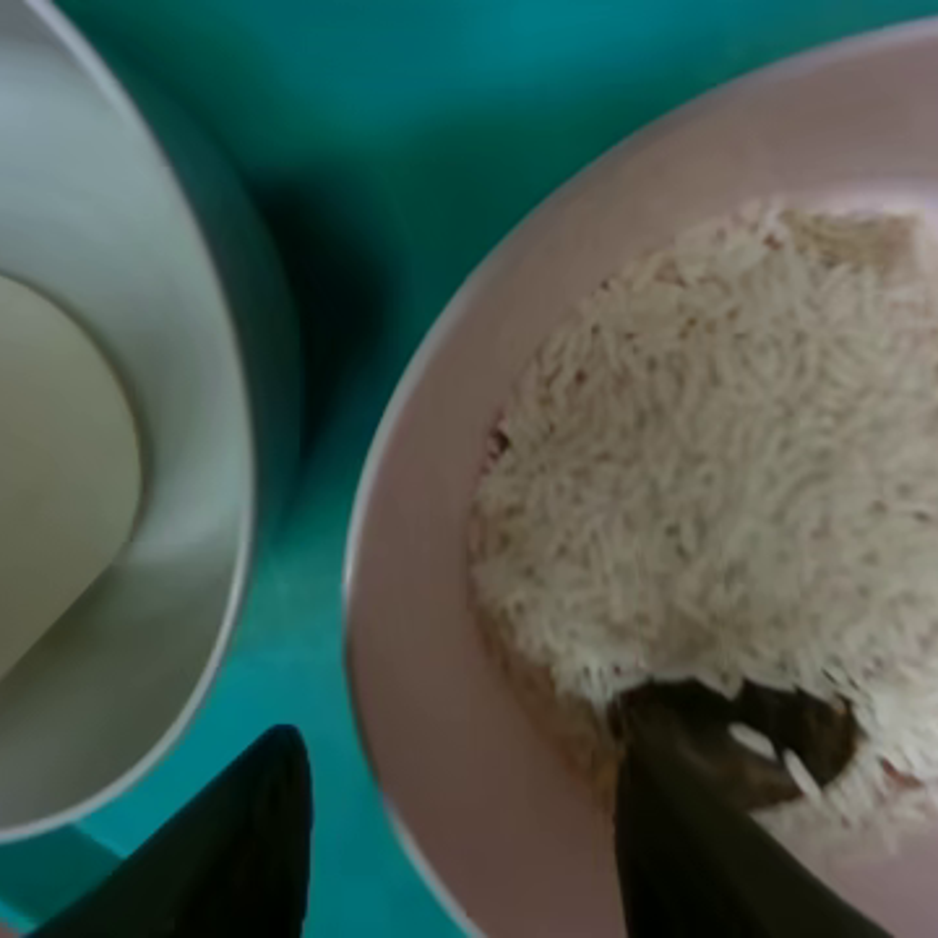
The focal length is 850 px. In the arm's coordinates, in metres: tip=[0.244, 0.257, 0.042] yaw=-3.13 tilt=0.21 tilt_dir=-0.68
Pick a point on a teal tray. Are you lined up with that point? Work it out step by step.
Teal tray: at (405, 115)
Spot straight below the gripper: (480, 693)
Offset right in the image ≈ -0.017 m
Offset up in the image ≈ 0.073 m
Image right, in the arm's axes = (cos(yaw), sin(yaw)) = (cos(-3.13), sin(-3.13)) = (-1.000, -0.012)
Image up, in the arm's axes = (-sin(yaw), cos(yaw)) = (0.012, -1.000)
Move = offset right * image right + offset up * image up = -0.017 * (-1.000, -0.012) + 0.073 * (0.012, -1.000) = (0.018, -0.073) m
New position = tip + move = (0.244, 0.257) + (0.018, -0.073) = (0.262, 0.184) m
Distance to move = sqrt(0.018^2 + (-0.073)^2) = 0.075 m
Lined up (within 0.02 m)? 0.075 >= 0.02, so no
